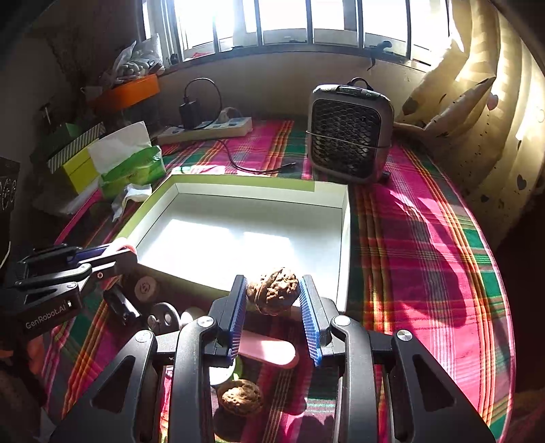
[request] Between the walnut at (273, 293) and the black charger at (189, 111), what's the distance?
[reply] 19.7 in
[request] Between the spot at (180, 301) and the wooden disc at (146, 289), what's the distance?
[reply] 1.4 in
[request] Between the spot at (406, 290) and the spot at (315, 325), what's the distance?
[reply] 5.7 in
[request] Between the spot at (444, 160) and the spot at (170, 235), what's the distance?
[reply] 22.6 in
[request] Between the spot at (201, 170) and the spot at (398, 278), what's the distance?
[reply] 12.9 in
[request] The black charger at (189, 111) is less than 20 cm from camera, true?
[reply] no
